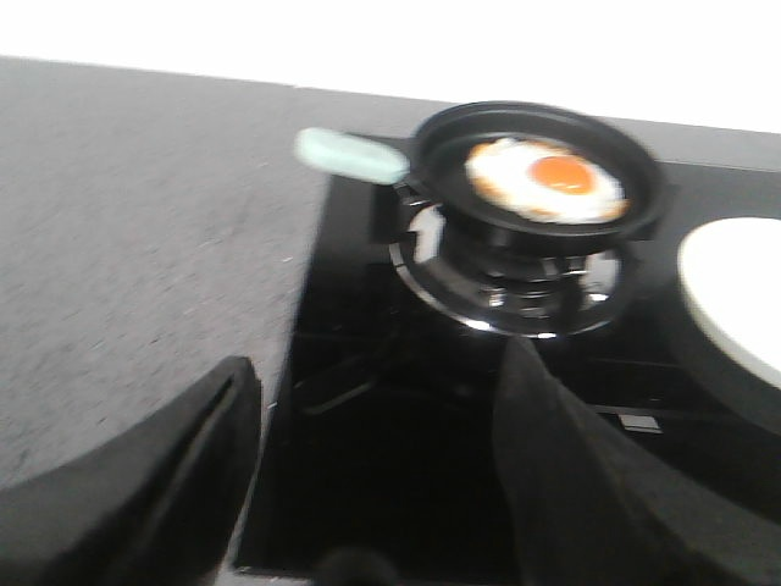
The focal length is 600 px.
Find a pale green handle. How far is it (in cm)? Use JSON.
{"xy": [347, 154], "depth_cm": 32.3}
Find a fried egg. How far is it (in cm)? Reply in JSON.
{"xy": [548, 180], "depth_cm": 39.6}
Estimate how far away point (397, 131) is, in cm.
59.6
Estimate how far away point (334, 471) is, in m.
0.30
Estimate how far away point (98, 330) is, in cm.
36.7
